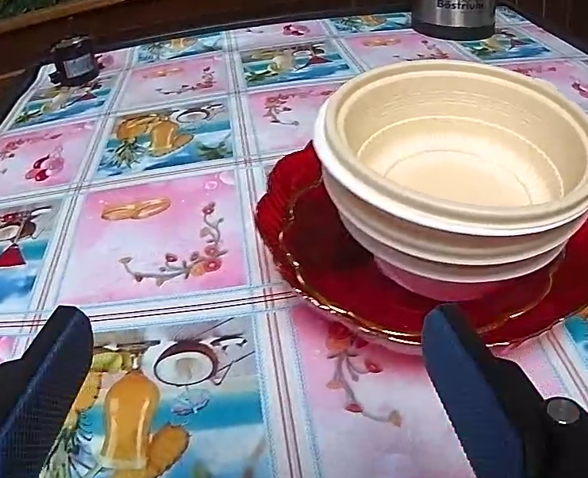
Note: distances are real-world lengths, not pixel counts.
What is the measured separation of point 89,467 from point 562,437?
20.1 cm

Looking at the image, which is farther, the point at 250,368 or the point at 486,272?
the point at 250,368

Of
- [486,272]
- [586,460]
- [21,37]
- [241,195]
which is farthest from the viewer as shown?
[21,37]

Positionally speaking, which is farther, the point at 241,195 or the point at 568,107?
the point at 241,195

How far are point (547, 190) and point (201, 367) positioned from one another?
20.7 centimetres

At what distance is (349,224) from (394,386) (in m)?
0.08

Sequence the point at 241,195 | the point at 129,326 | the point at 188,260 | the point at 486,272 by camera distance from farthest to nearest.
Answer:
the point at 241,195, the point at 188,260, the point at 129,326, the point at 486,272

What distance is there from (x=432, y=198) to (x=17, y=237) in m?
0.31

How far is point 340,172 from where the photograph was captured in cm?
20.7

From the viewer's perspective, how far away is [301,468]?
0.20m

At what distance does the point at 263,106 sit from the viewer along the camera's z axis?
0.48 meters

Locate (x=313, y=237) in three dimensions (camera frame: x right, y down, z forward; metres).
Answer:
(0.011, -0.001, 0.280)

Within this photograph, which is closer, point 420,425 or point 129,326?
point 420,425

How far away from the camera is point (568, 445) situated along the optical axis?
0.07 meters

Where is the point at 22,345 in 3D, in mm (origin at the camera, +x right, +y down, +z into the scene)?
(-160, 69, 257)

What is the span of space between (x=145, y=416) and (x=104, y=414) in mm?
22

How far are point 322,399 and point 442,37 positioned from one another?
21.74 inches

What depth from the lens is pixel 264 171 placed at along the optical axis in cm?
38.5

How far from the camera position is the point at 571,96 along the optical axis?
0.46 m

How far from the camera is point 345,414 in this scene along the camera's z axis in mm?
219

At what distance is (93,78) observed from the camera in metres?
0.60

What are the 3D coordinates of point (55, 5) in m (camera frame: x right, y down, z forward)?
(-0.685, -0.658, 1.169)

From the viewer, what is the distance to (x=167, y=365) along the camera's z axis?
0.25m
